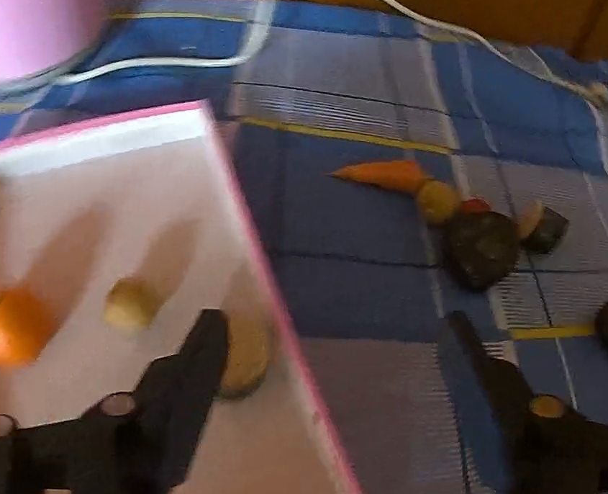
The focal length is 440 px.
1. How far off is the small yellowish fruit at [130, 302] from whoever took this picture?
Approx. 0.193 m.
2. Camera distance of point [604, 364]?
Approx. 0.228 m.
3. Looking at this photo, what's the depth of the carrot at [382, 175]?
Approx. 0.283 m.
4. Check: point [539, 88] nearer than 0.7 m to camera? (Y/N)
Y.
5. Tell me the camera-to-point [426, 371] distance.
Approx. 0.220 m.
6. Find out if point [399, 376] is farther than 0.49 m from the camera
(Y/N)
N.
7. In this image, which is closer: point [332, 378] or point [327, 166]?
Point [332, 378].
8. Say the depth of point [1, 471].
Approx. 0.057 m.
